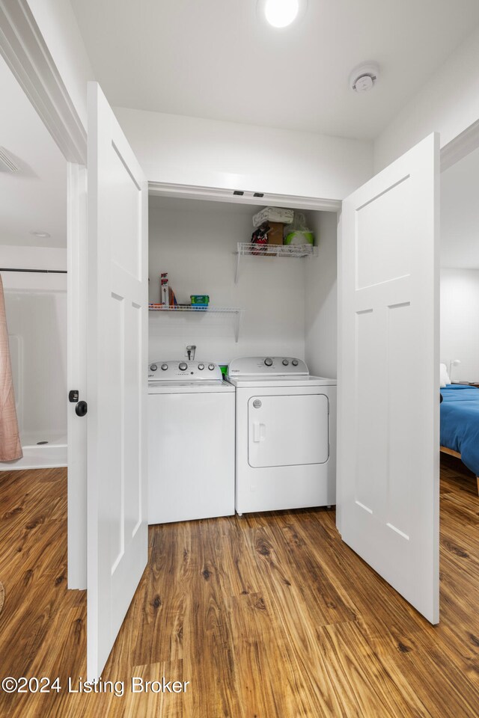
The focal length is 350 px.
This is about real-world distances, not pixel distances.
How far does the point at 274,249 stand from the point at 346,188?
0.78m

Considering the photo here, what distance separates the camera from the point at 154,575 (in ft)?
5.16

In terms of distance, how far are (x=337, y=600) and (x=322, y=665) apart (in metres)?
0.33

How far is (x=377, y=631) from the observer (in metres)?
1.24

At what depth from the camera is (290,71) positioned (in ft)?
4.91

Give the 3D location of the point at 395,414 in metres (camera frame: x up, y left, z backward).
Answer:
(-0.23, -0.66, -1.47)

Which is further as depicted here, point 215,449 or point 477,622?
point 215,449

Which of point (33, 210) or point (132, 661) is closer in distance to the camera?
point (132, 661)

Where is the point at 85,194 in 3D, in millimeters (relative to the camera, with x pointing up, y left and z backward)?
(688, 644, -1458)

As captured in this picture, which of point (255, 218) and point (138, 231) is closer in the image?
point (138, 231)

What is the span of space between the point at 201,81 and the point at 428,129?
1032mm

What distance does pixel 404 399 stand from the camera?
4.63 ft

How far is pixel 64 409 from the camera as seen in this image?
3730mm

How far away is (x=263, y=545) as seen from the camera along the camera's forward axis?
184 centimetres

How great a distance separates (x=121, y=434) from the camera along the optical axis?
1257 mm

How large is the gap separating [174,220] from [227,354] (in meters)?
1.13

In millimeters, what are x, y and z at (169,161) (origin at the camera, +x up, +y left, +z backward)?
(988, 349, -1738)

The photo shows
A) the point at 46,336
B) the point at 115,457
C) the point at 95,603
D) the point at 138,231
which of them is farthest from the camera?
the point at 46,336

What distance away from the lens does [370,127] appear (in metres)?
1.87

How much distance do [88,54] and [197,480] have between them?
210 cm

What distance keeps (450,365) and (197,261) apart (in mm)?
4437

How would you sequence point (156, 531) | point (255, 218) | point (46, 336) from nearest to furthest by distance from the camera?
point (156, 531)
point (255, 218)
point (46, 336)

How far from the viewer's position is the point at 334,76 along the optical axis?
1.52 metres
